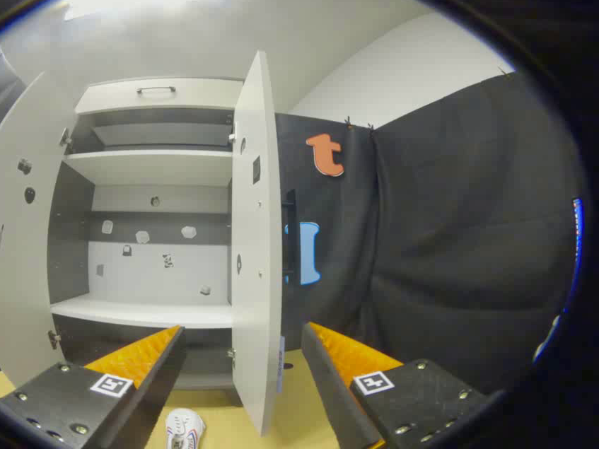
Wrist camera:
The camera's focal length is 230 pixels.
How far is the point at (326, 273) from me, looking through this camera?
Approximately 1034 mm
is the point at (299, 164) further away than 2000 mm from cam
Nope
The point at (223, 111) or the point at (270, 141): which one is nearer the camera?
The point at (270, 141)
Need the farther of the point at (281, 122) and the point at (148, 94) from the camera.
The point at (281, 122)
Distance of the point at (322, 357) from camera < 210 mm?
Yep
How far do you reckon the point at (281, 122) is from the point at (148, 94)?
Approximately 783 mm
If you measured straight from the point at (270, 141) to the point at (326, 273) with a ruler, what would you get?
Approximately 866 mm
